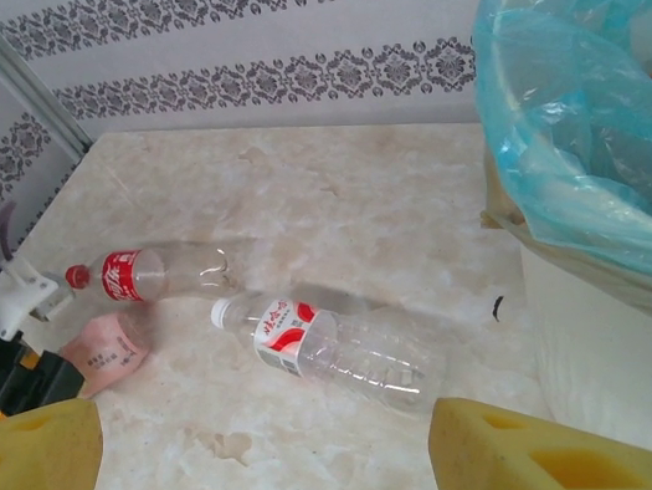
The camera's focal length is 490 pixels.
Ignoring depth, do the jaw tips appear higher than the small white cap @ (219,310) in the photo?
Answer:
no
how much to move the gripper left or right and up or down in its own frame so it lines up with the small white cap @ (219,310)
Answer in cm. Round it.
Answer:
left: 4 centimeters, down: 21 centimeters
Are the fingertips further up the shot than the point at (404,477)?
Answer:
yes
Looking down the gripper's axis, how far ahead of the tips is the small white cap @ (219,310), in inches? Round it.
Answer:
14 inches
